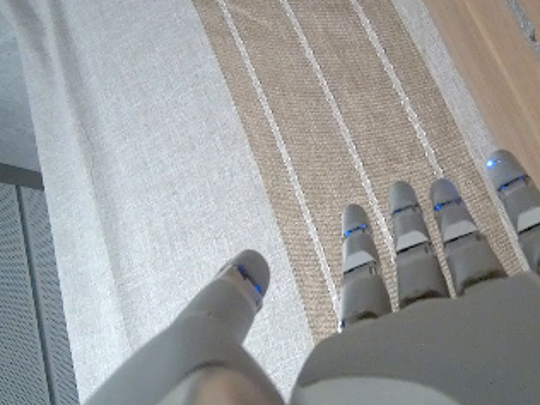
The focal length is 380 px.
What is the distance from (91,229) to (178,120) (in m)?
0.26

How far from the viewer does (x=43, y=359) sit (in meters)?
1.46

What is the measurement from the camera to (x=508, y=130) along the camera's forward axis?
17.04 inches

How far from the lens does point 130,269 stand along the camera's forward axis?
76.4 cm

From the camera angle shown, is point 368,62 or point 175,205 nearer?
point 368,62

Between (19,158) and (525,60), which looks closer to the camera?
(525,60)

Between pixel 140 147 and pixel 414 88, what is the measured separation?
52.7cm

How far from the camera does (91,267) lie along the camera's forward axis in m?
0.81

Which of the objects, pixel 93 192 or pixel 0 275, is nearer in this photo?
pixel 93 192

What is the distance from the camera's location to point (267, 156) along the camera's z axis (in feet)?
2.22

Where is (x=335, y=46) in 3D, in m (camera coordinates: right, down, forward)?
(0.118, -0.250, 0.654)

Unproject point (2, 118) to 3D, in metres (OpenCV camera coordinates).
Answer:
(-0.869, -0.259, 1.493)

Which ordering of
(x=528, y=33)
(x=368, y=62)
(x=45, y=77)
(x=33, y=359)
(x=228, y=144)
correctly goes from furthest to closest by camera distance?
(x=33, y=359) → (x=45, y=77) → (x=228, y=144) → (x=368, y=62) → (x=528, y=33)

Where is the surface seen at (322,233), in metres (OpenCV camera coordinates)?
(0.088, 0.045, 0.609)

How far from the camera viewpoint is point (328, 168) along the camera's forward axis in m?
0.62

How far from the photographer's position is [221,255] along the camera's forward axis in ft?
2.24

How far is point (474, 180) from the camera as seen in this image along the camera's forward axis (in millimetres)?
517

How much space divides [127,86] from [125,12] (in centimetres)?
15.9

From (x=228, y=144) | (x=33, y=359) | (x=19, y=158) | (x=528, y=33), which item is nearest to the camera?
(x=528, y=33)

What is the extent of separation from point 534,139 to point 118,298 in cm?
71.7

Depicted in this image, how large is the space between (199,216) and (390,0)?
480mm

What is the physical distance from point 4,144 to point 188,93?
114.9 cm

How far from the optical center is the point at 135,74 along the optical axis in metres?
0.84
